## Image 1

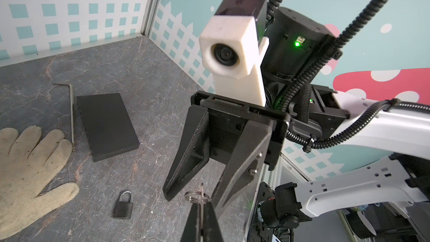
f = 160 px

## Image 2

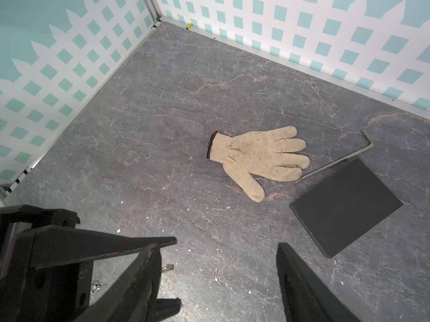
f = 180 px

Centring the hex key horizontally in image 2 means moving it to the left.
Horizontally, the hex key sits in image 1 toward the left.
